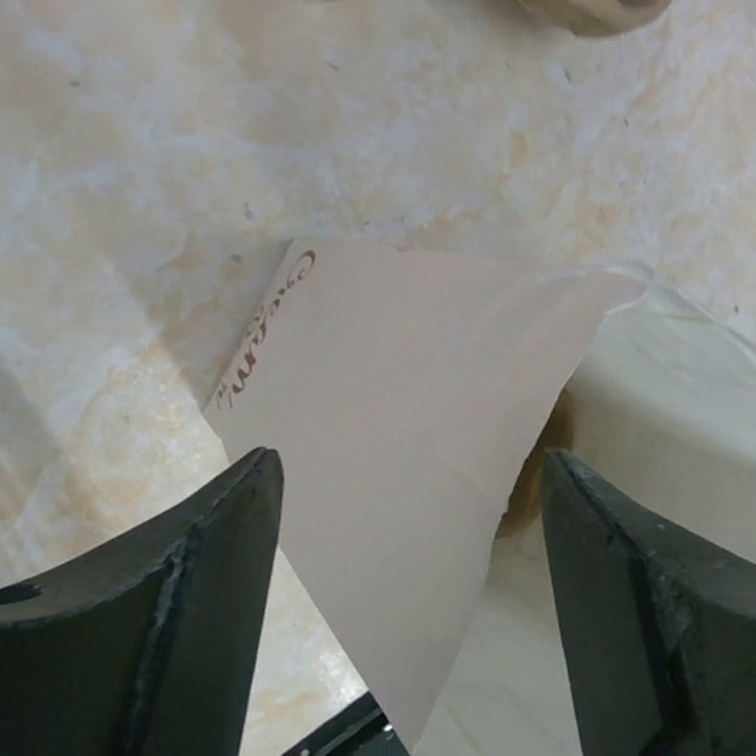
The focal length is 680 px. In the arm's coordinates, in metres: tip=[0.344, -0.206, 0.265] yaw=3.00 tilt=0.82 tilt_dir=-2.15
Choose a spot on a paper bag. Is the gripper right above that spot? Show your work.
Paper bag: pixel (410, 448)
Going straight down, the gripper lands at: (233, 358)
Error right in the image ≈ 0.012 m
Error up in the image ≈ -0.003 m
Image right, in the arm's axes = (cos(yaw), sin(yaw)) = (cos(3.00), sin(3.00)) = (-0.990, 0.141)
Image up, in the arm's axes = (-sin(yaw), cos(yaw)) = (-0.141, -0.990)
Move = error right × image right + error up × image up = 0.012 × (-0.990, 0.141) + (-0.003) × (-0.141, -0.990) = (-0.011, 0.005) m
Target = tip + move = (0.344, -0.206) + (-0.011, 0.005) = (0.333, -0.201) m
Length of the move = √((-0.011)² + 0.005²) = 0.012 m
Lined up (within 0.02 m)? 0.012 < 0.02, so yes
